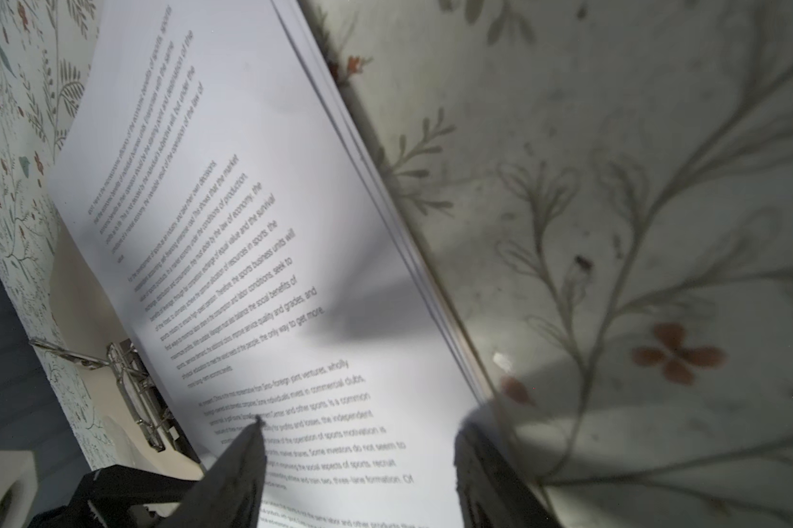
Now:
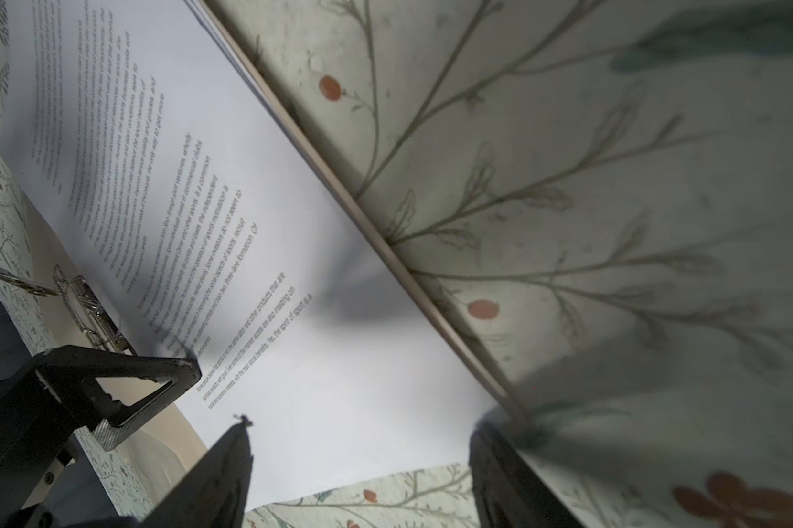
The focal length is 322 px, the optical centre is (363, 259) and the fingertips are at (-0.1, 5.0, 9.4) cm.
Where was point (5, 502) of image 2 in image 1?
out of view
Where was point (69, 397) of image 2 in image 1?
[115, 523]
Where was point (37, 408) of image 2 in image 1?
out of view
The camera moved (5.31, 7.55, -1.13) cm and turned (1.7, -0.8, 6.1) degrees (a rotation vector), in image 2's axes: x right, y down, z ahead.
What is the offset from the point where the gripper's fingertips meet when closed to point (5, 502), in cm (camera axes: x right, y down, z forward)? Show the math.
In image 1: out of view, so can't triangulate
Depth ≈ 14.8 cm
Right of the camera ≈ -16.5 cm
Down from the camera ≈ 10.5 cm
Offset = (right, down, depth) − fingertips = (-16.5, 10.5, 14.8) − (-0.1, 5.0, 9.4) = (-16.4, 5.5, 5.4) cm
Between the fingers? no
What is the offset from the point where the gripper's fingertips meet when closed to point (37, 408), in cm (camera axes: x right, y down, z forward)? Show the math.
In image 1: out of view, so can't triangulate
Depth ≈ 17.1 cm
Right of the camera ≈ -17.3 cm
Down from the camera ≈ 7.4 cm
Offset = (right, down, depth) − fingertips = (-17.3, 7.4, 17.1) − (-0.1, 5.0, 9.4) = (-17.2, 2.4, 7.7) cm
Between the fingers? no
